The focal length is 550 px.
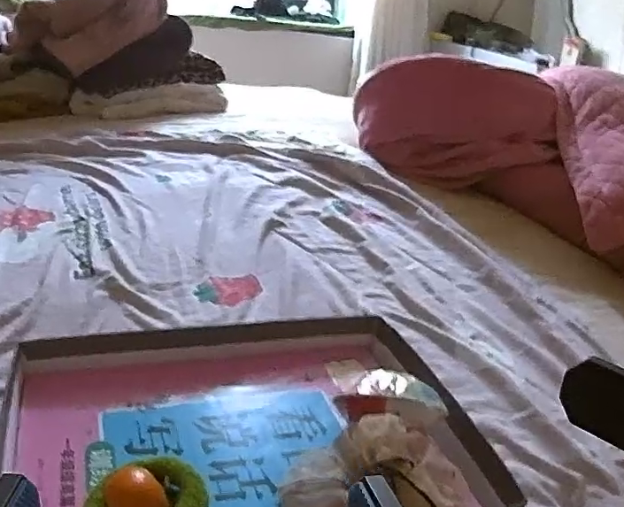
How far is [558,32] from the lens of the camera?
2869 mm

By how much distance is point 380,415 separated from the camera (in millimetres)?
309

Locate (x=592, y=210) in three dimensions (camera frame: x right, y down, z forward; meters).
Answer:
(0.421, -0.078, 0.740)

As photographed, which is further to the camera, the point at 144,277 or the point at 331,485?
the point at 144,277

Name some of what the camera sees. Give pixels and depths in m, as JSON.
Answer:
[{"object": "shallow tray", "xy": [190, 336], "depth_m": 0.423}, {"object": "pink quilt", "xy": [606, 177], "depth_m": 0.766}, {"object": "strawberry-print sheet", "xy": [119, 230], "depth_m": 0.617}]

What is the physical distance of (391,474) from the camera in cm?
28.7

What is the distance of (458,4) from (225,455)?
3474 millimetres

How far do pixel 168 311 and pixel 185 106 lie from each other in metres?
0.907

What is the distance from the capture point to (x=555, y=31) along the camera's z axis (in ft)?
9.559

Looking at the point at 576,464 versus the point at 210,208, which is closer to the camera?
the point at 576,464

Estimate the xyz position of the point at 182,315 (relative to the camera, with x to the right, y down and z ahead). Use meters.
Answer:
(-0.118, 0.056, 0.488)

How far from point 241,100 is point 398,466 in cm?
135.8

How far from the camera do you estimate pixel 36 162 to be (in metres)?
0.800

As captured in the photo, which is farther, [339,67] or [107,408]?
[339,67]

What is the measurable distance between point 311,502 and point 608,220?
2.130 feet

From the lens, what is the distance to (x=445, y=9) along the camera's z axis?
3.158 m

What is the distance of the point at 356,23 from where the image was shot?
3166 millimetres

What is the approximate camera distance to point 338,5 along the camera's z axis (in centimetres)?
350.9
